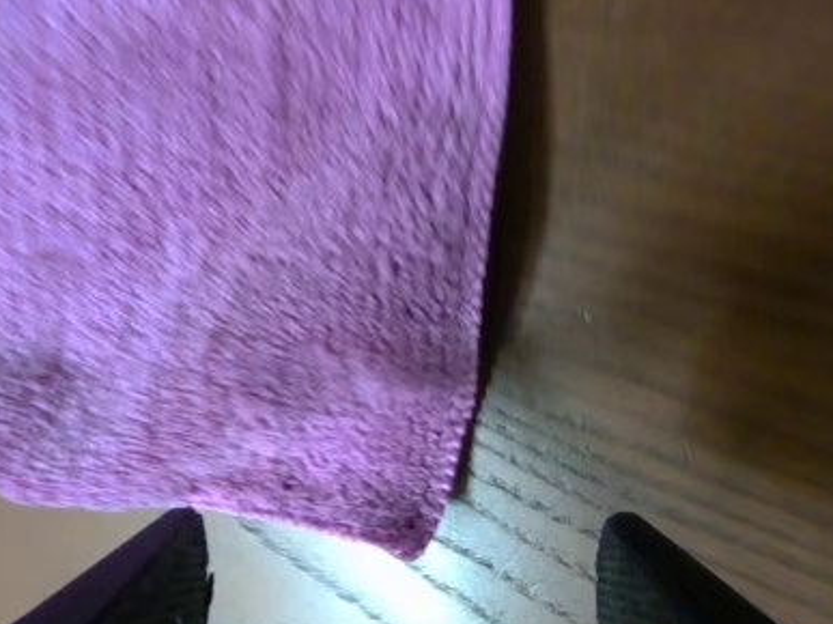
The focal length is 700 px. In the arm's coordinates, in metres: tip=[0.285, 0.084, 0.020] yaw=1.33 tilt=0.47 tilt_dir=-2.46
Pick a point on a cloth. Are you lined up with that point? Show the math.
Cloth: pixel (106, 145)
Going straight down, the gripper lands at: (467, 480)
Offset right in the image ≈ -0.075 m
Offset up in the image ≈ 0.060 m
Image right, in the arm's axes = (cos(yaw), sin(yaw)) = (cos(1.33), sin(1.33)) = (0.238, 0.971)
Image up, in the arm's axes = (-sin(yaw), cos(yaw)) = (-0.971, 0.238)
Move = offset right × image right + offset up × image up = -0.075 × (0.238, 0.971) + 0.060 × (-0.971, 0.238) = (-0.076, -0.059) m
New position = tip + move = (0.285, 0.084) + (-0.076, -0.059) = (0.209, 0.025) m
Distance to move = √((-0.076)² + (-0.059)²) = 0.096 m
Lined up (within 0.02 m)? 0.096 ≥ 0.02, so no
